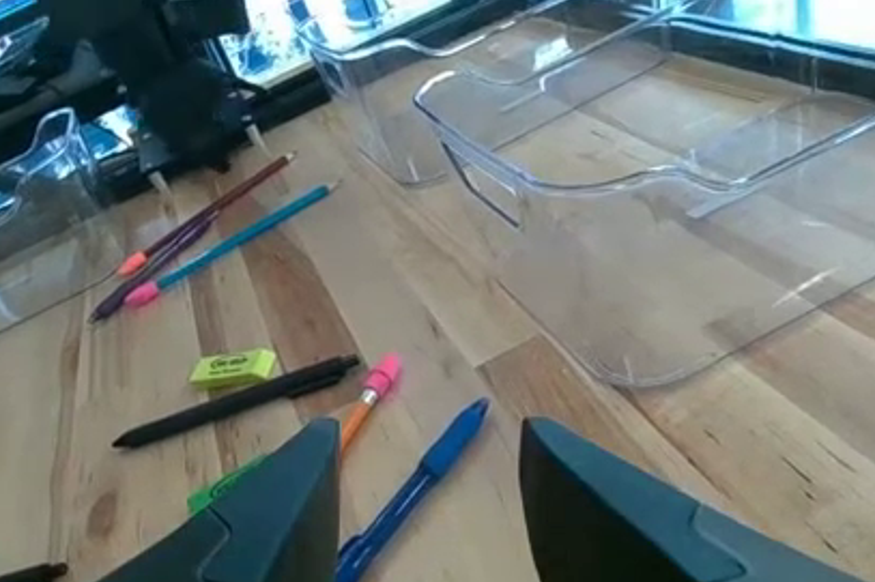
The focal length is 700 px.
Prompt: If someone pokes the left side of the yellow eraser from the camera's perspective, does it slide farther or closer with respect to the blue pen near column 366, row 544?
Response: closer

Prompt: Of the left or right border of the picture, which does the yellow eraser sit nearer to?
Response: left

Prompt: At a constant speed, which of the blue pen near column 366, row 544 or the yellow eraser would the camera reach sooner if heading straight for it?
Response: the blue pen

